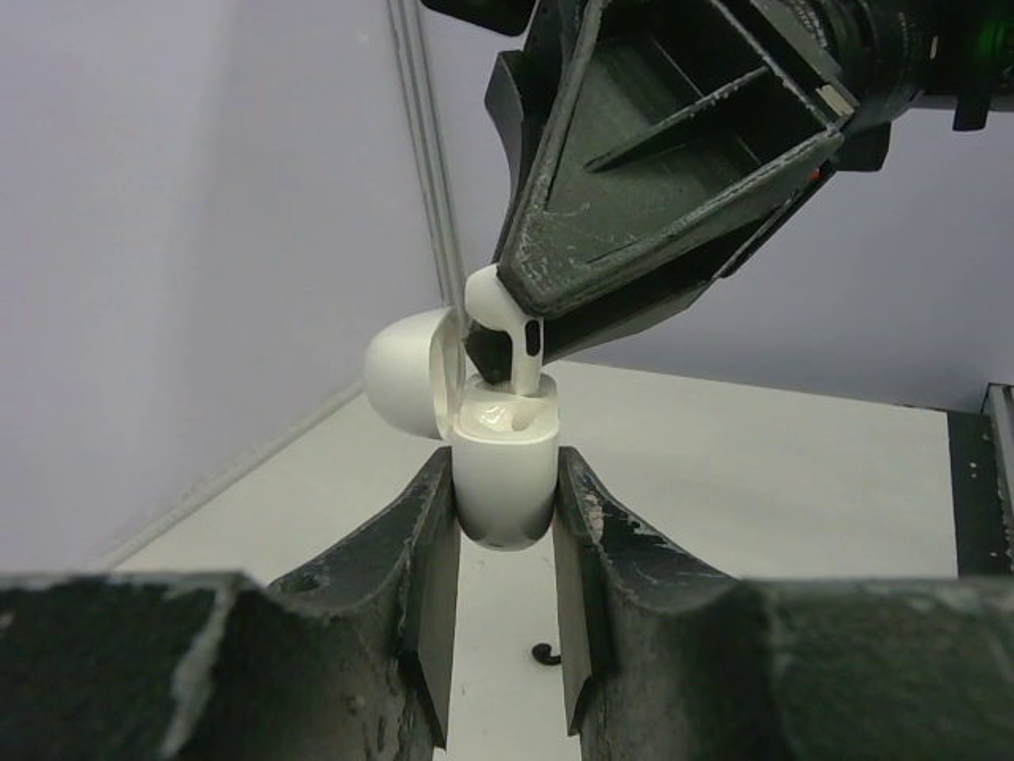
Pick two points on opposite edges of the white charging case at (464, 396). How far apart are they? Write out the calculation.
Real span ≈ 4.7 cm
Opposite edges: (408, 318), (551, 514)
Apparent span = √((551 - 408)² + (514 - 318)²) = 243 px
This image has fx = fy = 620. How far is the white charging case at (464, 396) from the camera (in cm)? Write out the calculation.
Distance from the camera = focal length · real span / apparent span = 620 · 4.7 / 243 = 12.0 cm
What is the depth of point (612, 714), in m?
0.07
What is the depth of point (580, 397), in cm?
79.1
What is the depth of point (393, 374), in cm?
11.3
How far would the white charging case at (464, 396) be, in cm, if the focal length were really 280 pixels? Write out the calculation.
Distance from the camera = focal length · real span / apparent span = 280 · 4.7 / 243 = 5.4 cm
